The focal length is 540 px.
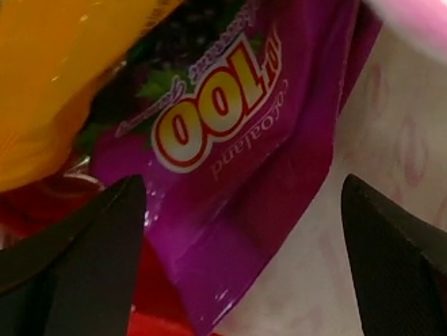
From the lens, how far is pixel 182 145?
0.190m

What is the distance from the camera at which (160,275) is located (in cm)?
20.0

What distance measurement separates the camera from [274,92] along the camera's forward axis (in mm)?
186

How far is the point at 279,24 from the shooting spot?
0.183 m

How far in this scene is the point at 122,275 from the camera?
0.417 ft

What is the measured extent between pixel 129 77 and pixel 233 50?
38mm

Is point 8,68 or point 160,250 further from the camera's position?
point 160,250

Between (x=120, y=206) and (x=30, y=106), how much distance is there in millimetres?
45

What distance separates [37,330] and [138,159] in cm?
11.5

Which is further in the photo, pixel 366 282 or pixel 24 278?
pixel 366 282

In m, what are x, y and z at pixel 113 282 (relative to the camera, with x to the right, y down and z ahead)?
(-0.024, 0.024, 0.119)

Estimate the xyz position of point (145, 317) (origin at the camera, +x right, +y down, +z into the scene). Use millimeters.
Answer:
(-27, 51, 189)

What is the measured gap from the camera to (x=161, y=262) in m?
0.196

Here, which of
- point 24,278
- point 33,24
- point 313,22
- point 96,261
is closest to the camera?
point 24,278

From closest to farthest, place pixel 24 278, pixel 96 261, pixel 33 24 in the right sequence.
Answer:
pixel 24 278
pixel 96 261
pixel 33 24

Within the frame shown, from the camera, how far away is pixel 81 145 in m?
0.191

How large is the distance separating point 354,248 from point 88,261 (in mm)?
67

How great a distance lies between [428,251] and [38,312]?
0.063 m

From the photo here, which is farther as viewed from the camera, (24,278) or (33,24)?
(33,24)

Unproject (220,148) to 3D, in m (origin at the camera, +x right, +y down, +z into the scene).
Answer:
(-0.001, -0.007, 0.190)

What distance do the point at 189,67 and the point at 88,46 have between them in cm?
4.8

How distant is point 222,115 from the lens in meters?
0.188

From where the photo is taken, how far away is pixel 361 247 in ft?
0.412
